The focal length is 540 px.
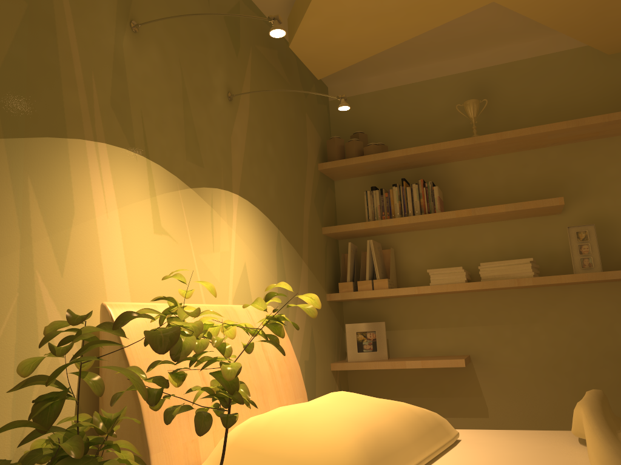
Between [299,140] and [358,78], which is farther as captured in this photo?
[358,78]

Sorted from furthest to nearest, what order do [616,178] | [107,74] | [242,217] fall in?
[616,178], [242,217], [107,74]

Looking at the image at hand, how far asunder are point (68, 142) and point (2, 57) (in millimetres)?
252

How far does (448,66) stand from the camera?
3398 millimetres

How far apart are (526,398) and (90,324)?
8.06 feet

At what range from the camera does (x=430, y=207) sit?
3087 millimetres

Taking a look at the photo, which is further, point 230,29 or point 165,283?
point 230,29

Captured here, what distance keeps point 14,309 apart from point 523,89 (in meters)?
2.96

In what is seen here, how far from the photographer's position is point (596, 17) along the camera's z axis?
8.33 feet

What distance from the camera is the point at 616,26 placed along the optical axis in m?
2.64

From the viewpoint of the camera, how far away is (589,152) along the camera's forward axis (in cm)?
303

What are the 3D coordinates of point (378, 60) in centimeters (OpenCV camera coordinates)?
(43, -107, 336)

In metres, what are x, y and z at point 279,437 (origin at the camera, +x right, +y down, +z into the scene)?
(-0.08, 0.53, 1.40)

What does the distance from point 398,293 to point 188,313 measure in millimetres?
2123

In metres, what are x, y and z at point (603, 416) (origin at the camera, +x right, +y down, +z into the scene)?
(0.86, 0.54, 1.58)

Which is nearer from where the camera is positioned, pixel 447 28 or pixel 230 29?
pixel 230 29

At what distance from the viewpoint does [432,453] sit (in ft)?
5.16

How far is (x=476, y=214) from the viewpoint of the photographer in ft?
9.57

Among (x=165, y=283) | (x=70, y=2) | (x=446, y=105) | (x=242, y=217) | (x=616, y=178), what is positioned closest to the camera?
(x=70, y=2)

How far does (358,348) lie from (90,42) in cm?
220

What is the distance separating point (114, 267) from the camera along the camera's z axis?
5.05 feet

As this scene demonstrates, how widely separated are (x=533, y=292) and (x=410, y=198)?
87 cm

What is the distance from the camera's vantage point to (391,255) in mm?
3236
